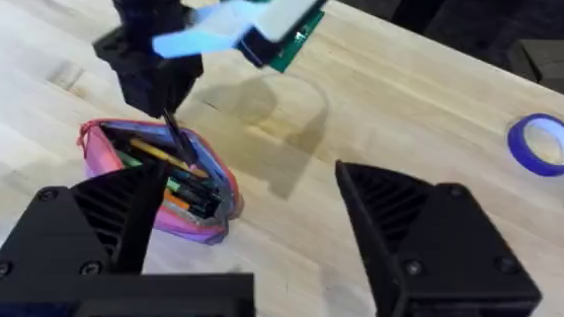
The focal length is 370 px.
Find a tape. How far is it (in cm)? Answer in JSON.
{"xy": [541, 121], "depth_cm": 57.6}
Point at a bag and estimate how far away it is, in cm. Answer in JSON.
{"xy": [206, 230], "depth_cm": 44.3}
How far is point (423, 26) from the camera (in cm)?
158.8
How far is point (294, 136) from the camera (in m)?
0.565
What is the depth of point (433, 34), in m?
1.833
